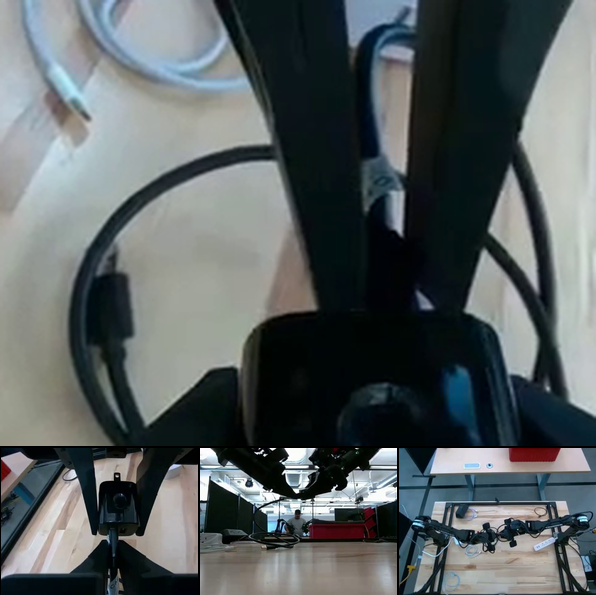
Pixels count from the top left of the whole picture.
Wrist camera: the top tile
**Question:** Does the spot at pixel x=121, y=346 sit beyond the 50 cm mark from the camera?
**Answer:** No

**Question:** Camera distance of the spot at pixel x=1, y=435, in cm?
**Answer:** 23.1 cm

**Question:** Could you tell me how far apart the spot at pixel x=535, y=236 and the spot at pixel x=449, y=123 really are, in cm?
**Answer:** 26.0 cm

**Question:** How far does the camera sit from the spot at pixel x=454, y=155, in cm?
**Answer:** 10.7 cm

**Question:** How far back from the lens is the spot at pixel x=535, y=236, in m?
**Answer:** 0.351 m

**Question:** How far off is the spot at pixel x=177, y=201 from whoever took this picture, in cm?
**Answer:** 29.8 cm

